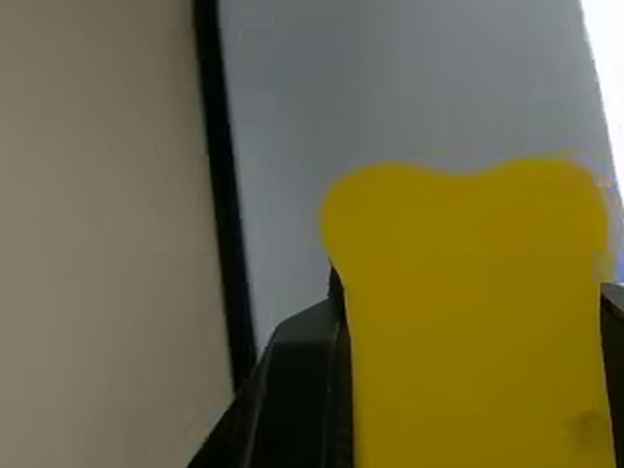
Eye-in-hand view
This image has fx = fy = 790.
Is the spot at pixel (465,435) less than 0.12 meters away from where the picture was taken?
Yes.
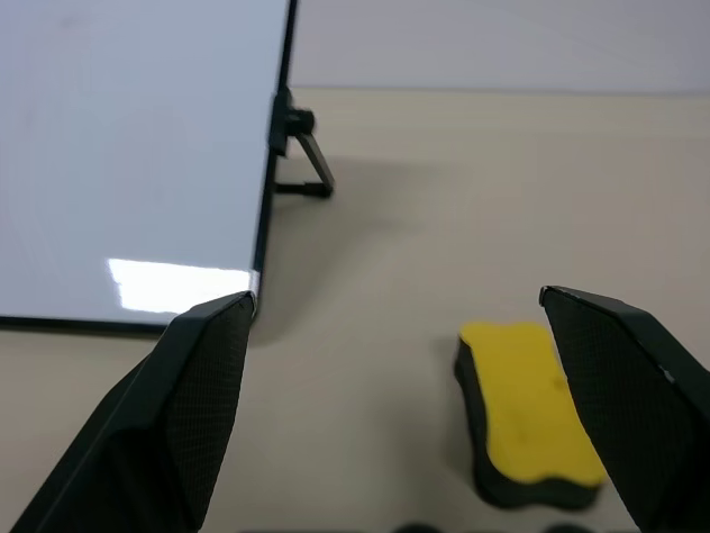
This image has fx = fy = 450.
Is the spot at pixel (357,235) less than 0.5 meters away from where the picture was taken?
Yes.
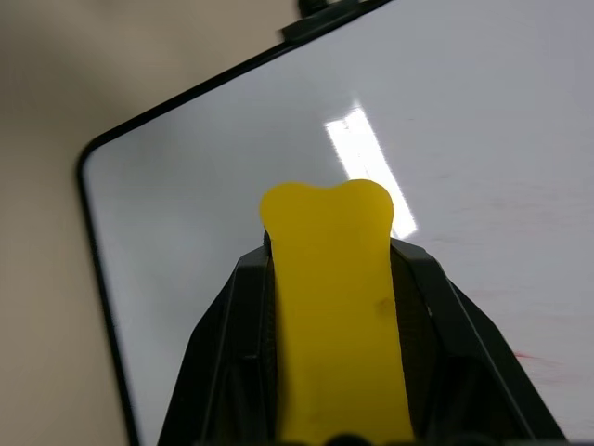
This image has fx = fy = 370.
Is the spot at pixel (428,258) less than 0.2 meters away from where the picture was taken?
Yes.
